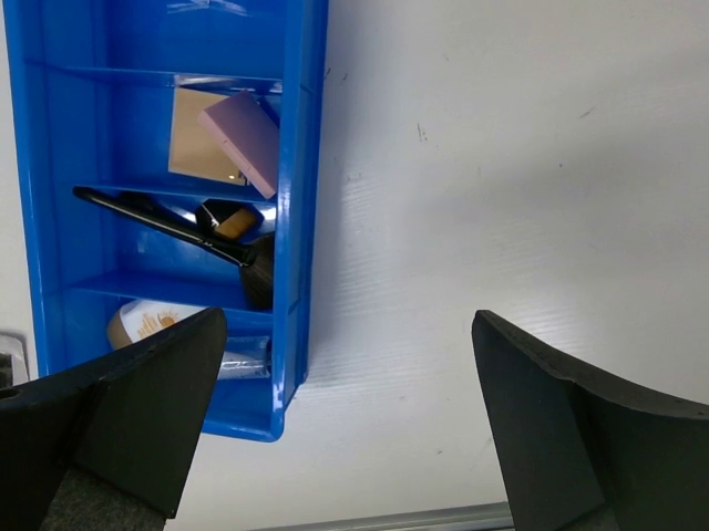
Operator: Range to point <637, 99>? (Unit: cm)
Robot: Roughly 31.1 cm from the viewpoint.
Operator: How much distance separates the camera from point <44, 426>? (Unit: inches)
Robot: Its depth is about 2.6 in.
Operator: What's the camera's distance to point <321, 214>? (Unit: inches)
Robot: I'd estimate 14.2 in.
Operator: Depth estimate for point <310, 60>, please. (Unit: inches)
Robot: Approximately 11.9 in.
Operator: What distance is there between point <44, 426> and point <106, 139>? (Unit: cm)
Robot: ~36.4 cm
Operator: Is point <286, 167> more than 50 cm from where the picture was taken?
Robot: No.
